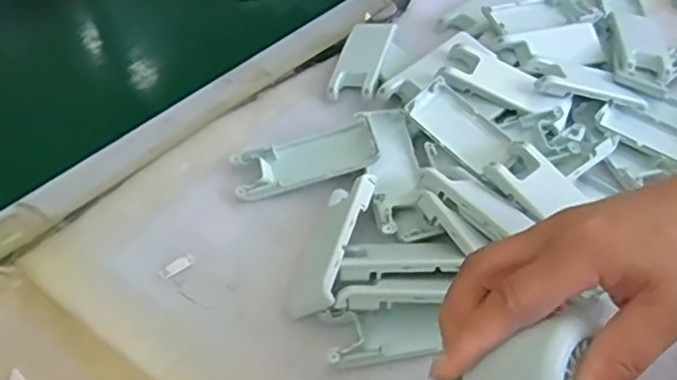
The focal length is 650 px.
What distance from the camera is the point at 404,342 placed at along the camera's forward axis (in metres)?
0.375

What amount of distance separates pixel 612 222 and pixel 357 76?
29.7cm

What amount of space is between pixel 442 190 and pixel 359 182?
54 millimetres

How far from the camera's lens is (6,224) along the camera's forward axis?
43.9 centimetres

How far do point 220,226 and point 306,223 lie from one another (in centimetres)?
5.7

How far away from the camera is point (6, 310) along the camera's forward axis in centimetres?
39.2

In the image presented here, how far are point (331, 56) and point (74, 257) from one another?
0.882 ft

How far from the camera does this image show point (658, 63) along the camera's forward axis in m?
0.519

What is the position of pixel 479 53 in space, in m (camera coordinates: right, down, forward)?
(0.111, -0.108, 0.507)

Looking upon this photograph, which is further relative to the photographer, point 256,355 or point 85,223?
point 85,223

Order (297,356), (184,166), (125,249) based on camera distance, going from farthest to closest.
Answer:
(184,166) → (125,249) → (297,356)

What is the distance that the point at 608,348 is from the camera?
9.98 inches

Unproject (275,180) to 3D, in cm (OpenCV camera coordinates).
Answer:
(-4.4, -0.7, 45.3)

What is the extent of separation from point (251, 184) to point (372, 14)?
10.25 inches

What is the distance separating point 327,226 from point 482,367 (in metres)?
0.177

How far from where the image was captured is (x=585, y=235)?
25.8cm

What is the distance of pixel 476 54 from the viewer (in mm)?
505

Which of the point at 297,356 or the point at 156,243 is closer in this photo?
the point at 297,356

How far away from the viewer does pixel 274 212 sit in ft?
1.436

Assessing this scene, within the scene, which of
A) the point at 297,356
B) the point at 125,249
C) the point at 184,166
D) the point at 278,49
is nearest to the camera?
the point at 297,356

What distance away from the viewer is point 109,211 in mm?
436

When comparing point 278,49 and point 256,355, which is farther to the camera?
point 278,49

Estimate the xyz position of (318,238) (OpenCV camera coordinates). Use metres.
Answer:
(-0.013, 0.032, 0.423)
